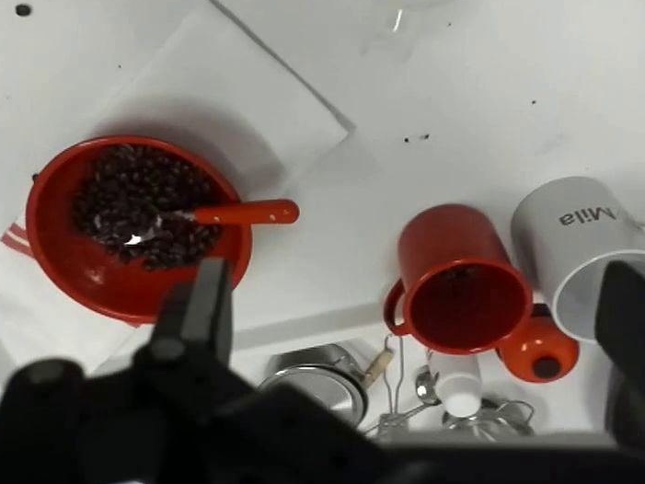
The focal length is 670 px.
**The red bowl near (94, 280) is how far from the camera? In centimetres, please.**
Maybe 52.0 cm.

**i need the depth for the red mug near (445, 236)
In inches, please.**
I'd estimate 19.5 in.

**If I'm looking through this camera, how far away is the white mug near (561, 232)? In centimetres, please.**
It's roughly 47.7 cm from the lens.

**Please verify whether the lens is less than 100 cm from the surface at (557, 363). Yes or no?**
yes

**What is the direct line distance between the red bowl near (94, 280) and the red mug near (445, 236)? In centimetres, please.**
roughly 27.0 cm

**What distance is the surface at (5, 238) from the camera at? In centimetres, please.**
Close to 54.1 cm.

